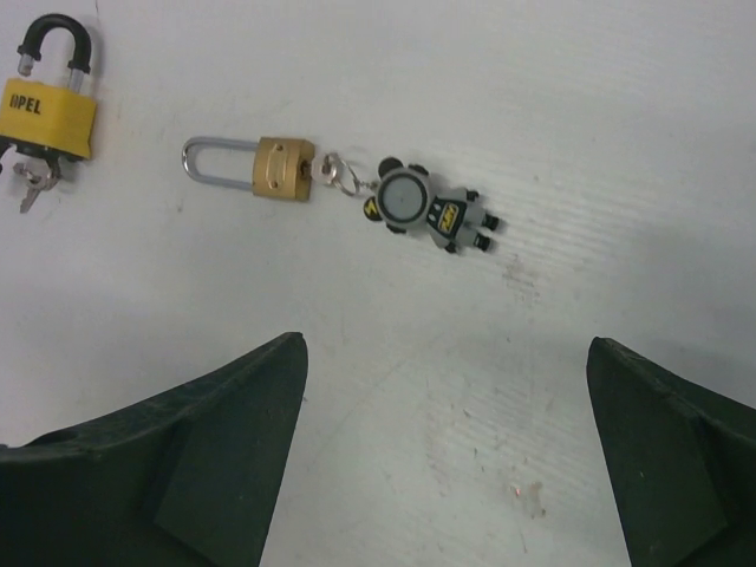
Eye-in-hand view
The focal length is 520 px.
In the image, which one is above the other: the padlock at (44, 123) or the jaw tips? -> The padlock at (44, 123)
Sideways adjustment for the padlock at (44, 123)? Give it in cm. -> Left: 22.3 cm
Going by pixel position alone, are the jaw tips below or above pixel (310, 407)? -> Above
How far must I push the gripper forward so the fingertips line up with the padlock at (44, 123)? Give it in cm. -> Approximately 16.5 cm
